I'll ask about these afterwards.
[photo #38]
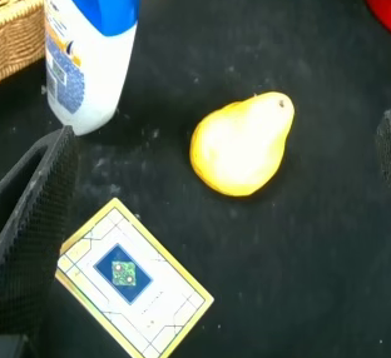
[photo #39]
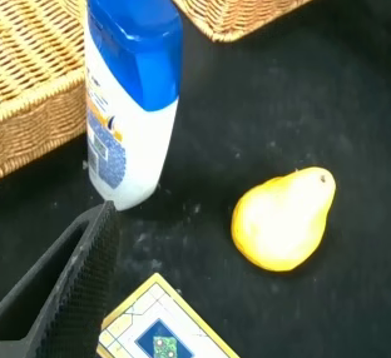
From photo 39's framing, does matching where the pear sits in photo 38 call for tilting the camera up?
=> No
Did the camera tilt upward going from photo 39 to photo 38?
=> No
